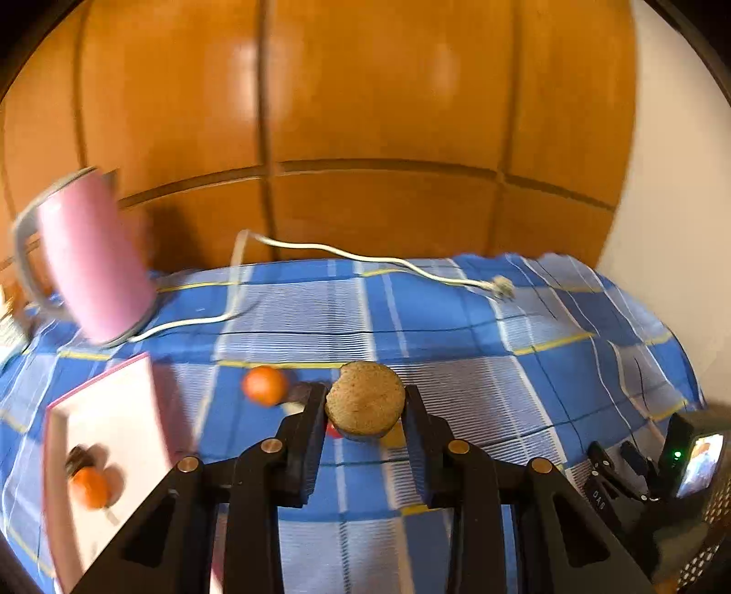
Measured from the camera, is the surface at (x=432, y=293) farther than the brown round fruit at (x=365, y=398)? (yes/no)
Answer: Yes.
